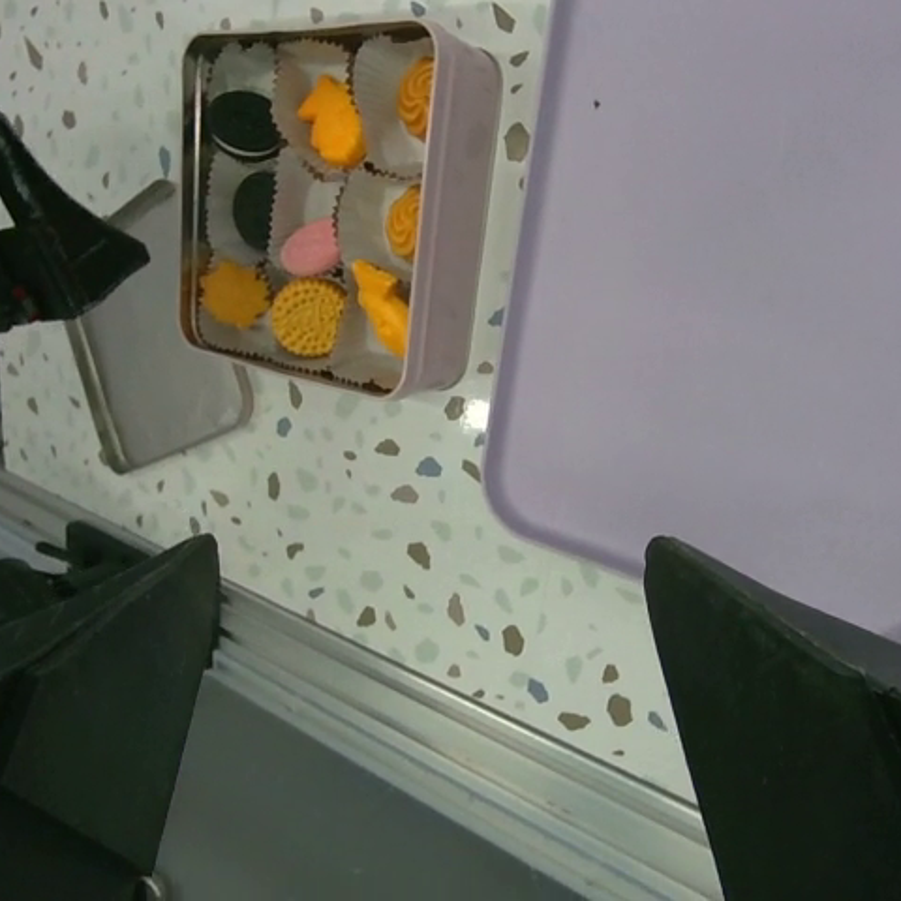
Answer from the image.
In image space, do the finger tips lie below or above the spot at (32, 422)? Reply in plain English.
The finger tips appear below the spot at (32, 422) in the image.

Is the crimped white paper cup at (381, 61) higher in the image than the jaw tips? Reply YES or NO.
YES.

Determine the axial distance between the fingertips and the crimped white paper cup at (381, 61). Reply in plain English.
Along the gripper's pointing direction, the crimped white paper cup at (381, 61) lies ahead of the fingertips by 32.4 cm.

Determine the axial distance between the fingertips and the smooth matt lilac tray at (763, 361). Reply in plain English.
Along the gripper's pointing direction, the smooth matt lilac tray at (763, 361) lies ahead of the fingertips by 16.3 cm.

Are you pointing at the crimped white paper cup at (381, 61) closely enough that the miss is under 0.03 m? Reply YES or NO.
NO

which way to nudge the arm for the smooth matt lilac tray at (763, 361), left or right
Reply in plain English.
Relative to the end effector, the smooth matt lilac tray at (763, 361) falls on the right.

